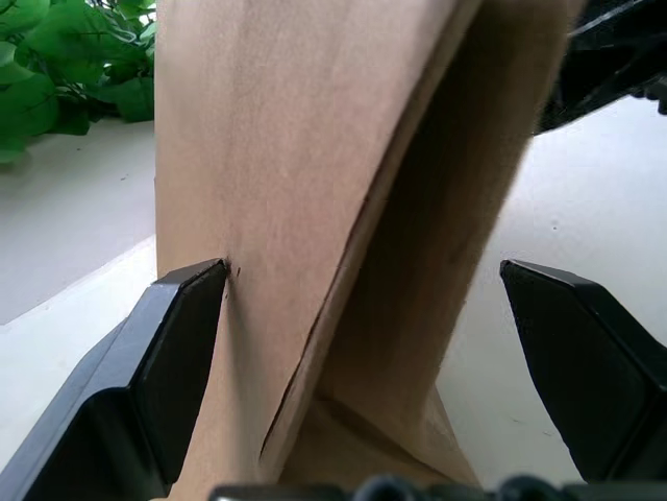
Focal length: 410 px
Using depth, how far is the spot at [362, 138] from the spot at [208, 293] in mm? Leave out the unit.
=> 49
Which one is more distant from the lens: the spot at [132, 102] or the spot at [208, 293]?
=> spot at [132, 102]
Could you estimate how far the spot at [362, 138] is from the camera in mm? Leave out the unit.
=> 57
Say the depth of the spot at [164, 460]. Report lengths in mm. Leave out the unit.
=> 66
